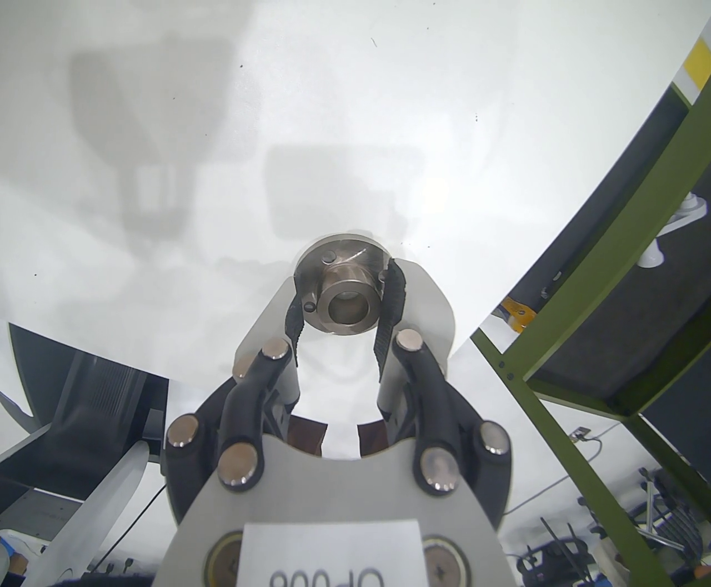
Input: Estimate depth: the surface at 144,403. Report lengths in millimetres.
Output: Approximately 595 mm.
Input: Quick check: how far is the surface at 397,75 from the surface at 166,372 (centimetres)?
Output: Close to 20.4 cm.
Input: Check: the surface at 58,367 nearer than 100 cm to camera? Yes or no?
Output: yes
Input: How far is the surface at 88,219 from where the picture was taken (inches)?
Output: Roughly 4.8 in.
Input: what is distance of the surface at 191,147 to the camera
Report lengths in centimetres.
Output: About 10.9 cm.
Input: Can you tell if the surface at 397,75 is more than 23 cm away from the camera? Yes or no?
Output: no
